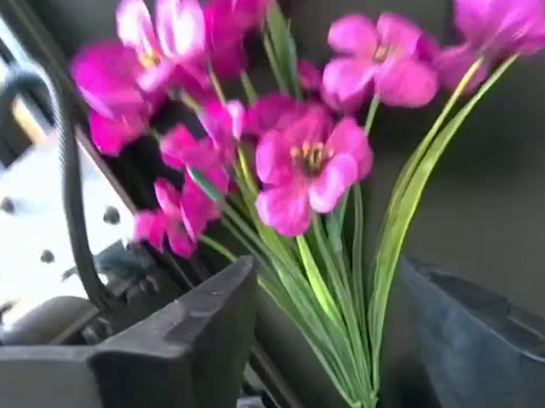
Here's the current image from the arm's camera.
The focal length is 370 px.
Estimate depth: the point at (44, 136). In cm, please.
16.1 centimetres.
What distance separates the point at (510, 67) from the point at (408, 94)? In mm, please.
45 millimetres.
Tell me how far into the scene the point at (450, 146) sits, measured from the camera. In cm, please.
12.5 centimetres.
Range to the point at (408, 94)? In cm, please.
9.3 centimetres.
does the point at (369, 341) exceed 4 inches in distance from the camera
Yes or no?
Yes.
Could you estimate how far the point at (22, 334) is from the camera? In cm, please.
12.9 centimetres.
